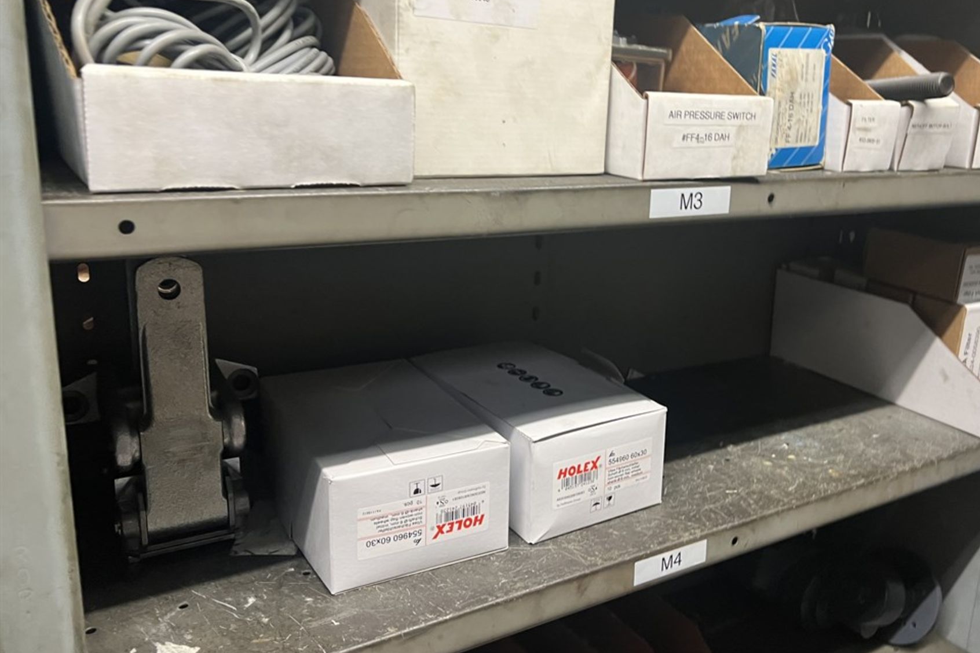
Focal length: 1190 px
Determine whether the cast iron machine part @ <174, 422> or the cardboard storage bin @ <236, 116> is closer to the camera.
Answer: Of the cast iron machine part @ <174, 422> and the cardboard storage bin @ <236, 116>, the shallower in depth is the cardboard storage bin.
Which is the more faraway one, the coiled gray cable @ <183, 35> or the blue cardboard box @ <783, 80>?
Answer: In terms of distance to the camera, between the coiled gray cable @ <183, 35> and the blue cardboard box @ <783, 80> the larger belongs to the blue cardboard box.
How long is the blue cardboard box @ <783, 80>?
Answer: Lengthwise, the blue cardboard box @ <783, 80> comes in at around 13.3 cm.
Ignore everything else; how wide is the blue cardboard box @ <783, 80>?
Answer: From the image, the width of the blue cardboard box @ <783, 80> is estimated at 6.5 cm.
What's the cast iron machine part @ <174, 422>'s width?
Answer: The estimated width of the cast iron machine part @ <174, 422> is 9.7 cm.
